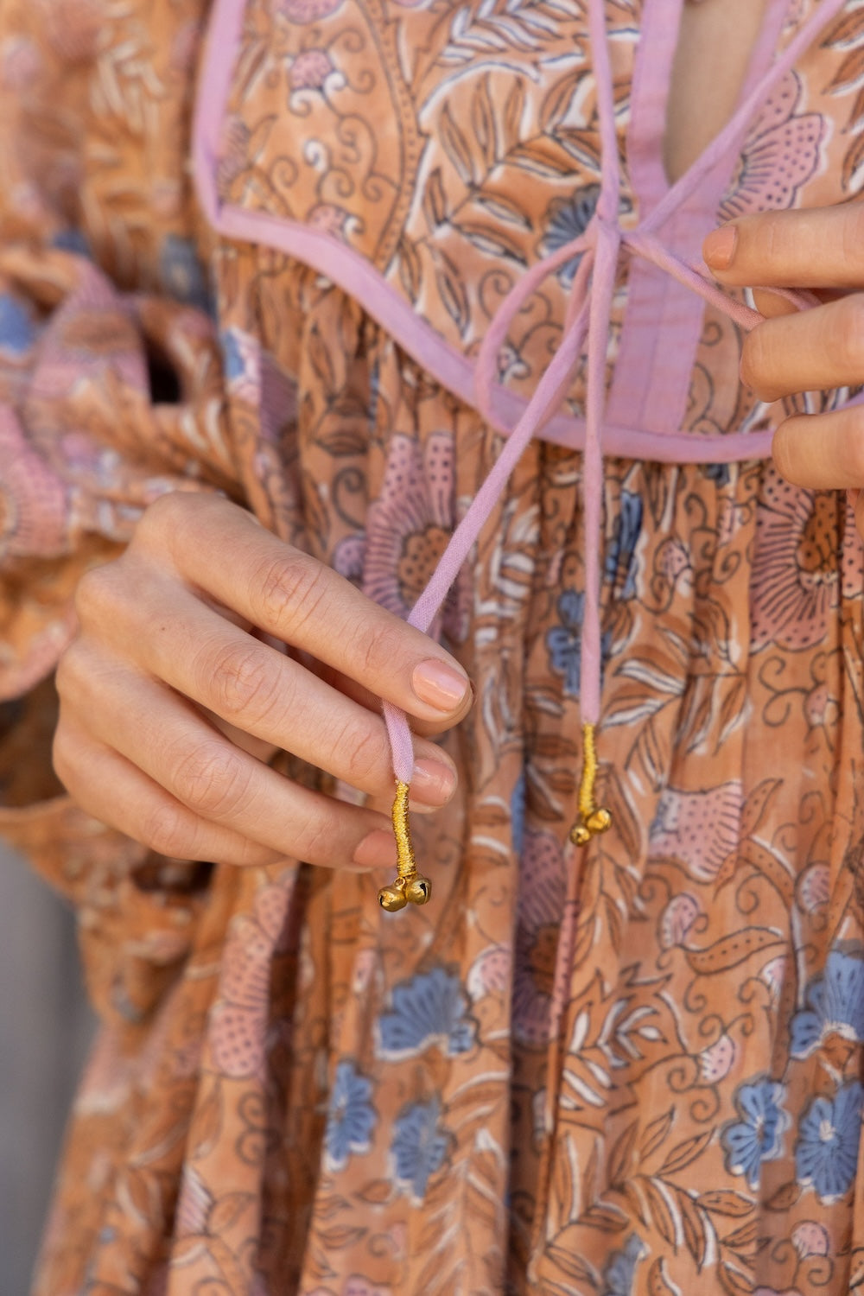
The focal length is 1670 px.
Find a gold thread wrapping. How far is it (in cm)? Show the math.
Position in the image: (403, 834)
Edges: (398, 782), (406, 878)
Size in the image = sqrt((406 - 398)**2 + (878 - 782)**2) = 96 px
Physical size ~ 2.2 cm
Depth = focal length * physical size / size in the image = 1670 * 2.2 / 96 = 38.3 cm
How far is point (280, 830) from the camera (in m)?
0.408
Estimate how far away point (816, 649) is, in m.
0.430
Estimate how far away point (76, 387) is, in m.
0.529
